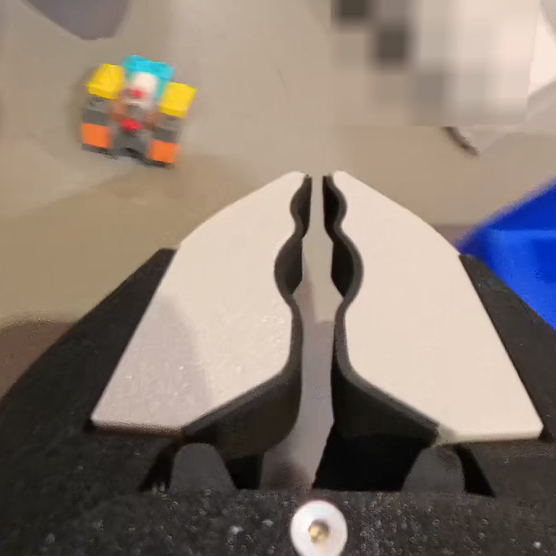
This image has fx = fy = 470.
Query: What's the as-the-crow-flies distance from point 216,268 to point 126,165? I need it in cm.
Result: About 10.6 cm.
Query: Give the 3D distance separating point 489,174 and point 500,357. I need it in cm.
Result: About 17.3 cm.
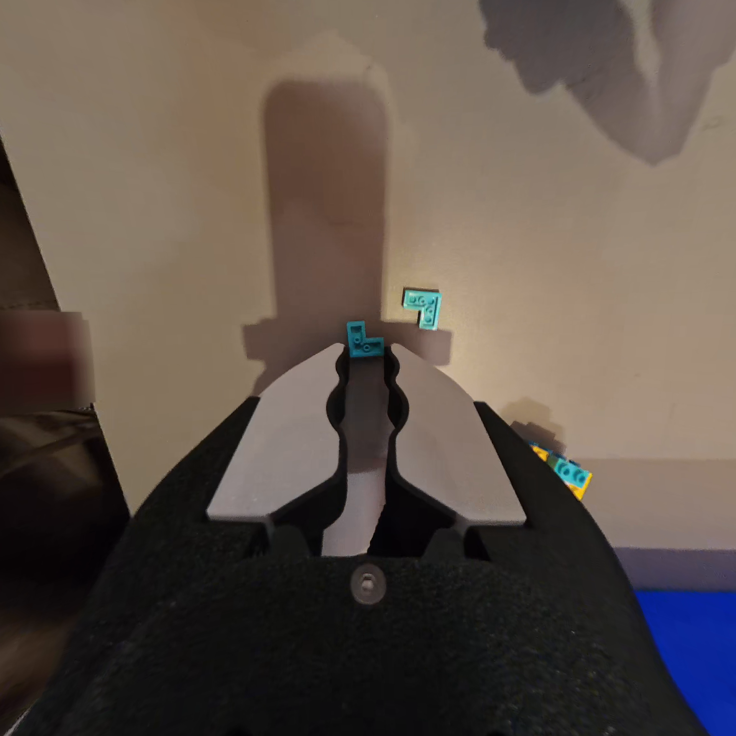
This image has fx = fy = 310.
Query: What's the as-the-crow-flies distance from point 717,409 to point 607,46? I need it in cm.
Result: About 16.5 cm.
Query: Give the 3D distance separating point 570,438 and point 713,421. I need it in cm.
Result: About 6.8 cm.
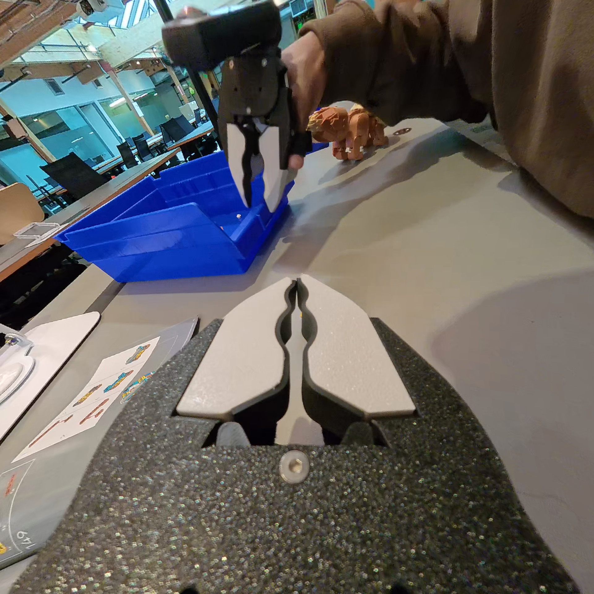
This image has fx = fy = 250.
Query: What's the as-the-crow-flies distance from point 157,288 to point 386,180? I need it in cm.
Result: About 37.6 cm.
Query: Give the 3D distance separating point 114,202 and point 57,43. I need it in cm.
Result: About 781.6 cm.
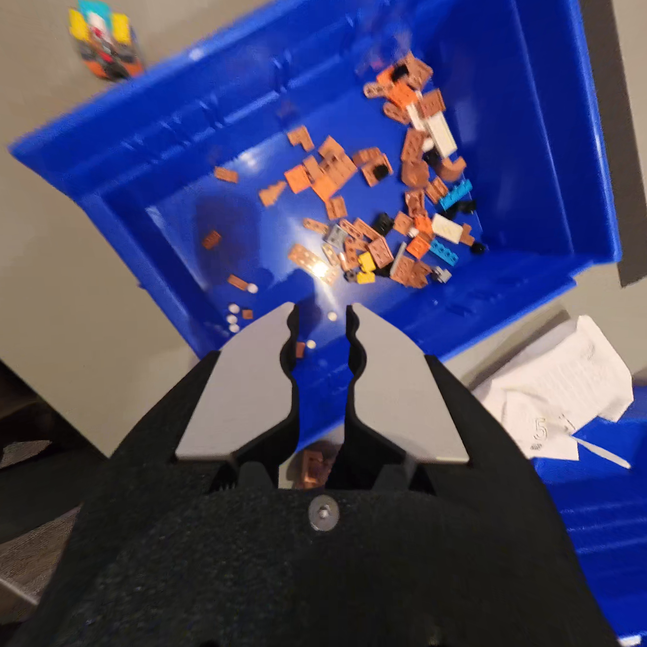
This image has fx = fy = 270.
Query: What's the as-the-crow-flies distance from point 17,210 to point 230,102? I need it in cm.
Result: About 19.1 cm.
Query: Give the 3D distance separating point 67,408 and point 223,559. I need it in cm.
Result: About 30.3 cm.
